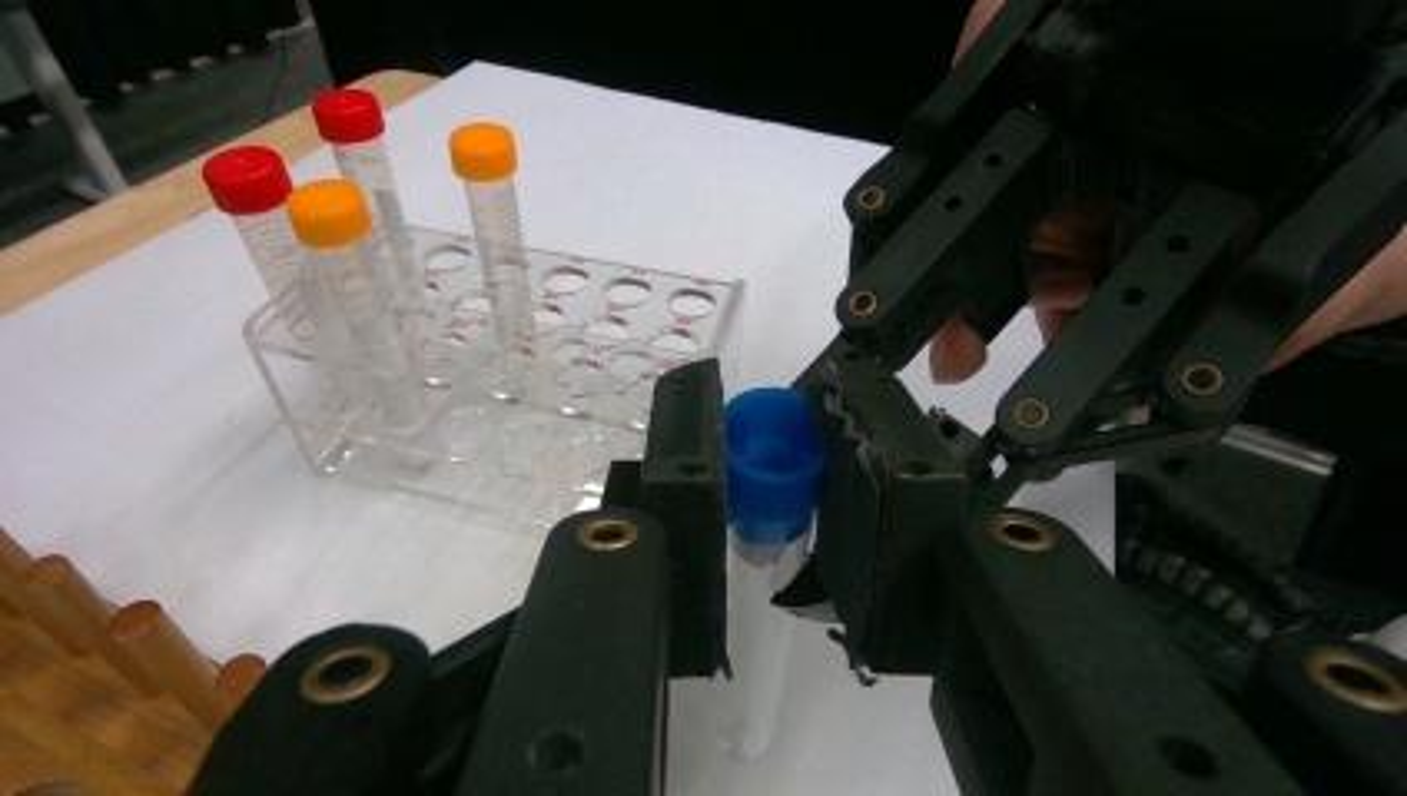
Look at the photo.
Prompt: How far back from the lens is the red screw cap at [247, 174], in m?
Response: About 0.200 m from the camera.

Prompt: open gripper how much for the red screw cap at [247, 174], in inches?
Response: My estimate is 0.8 in.

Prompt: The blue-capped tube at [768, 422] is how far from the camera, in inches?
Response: Depth: 3.7 in.

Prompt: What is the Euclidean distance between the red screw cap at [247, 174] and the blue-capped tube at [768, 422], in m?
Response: approx 0.185 m

